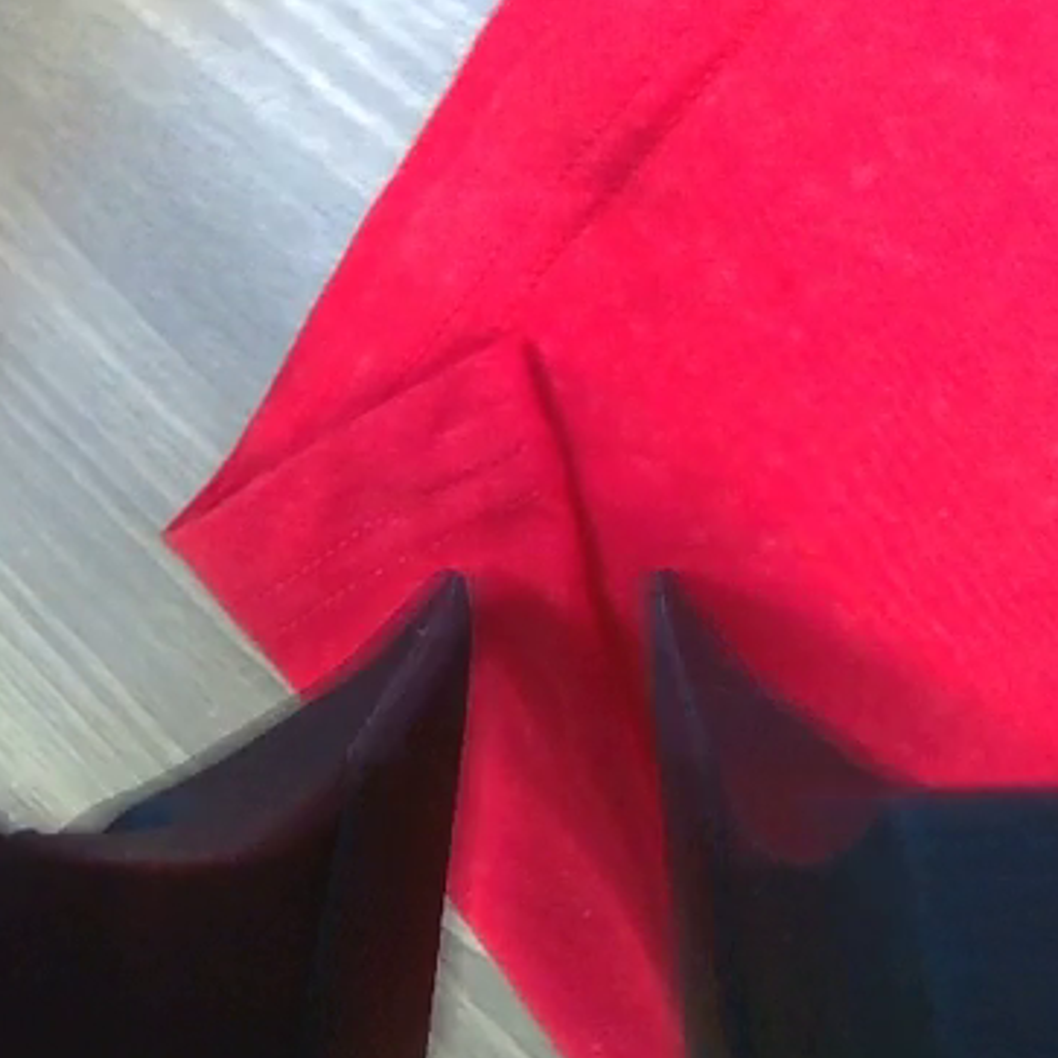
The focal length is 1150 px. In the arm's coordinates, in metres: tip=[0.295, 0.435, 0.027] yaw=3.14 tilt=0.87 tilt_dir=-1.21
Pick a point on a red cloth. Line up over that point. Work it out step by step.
Red cloth: at (951, 225)
Where the gripper would land: (574, 585)
Gap right in the image ≈ 0.048 m
Gap up in the image ≈ 0.046 m
Image right, in the arm's axes = (cos(yaw), sin(yaw)) = (cos(3.14), sin(3.14)) = (-1.000, 0.002)
Image up, in the arm's axes = (-sin(yaw), cos(yaw)) = (-0.002, -1.000)
Move = gap right × image right + gap up × image up = 0.048 × (-1.000, 0.002) + 0.046 × (-0.002, -1.000) = (-0.048, -0.046) m
Target = tip + move = (0.295, 0.435) + (-0.048, -0.046) = (0.247, 0.389) m
Distance to move = √((-0.048)² + (-0.046)²) = 0.066 m
Lined up before the move (within 0.02 m)? 0.066 ≥ 0.02, so no
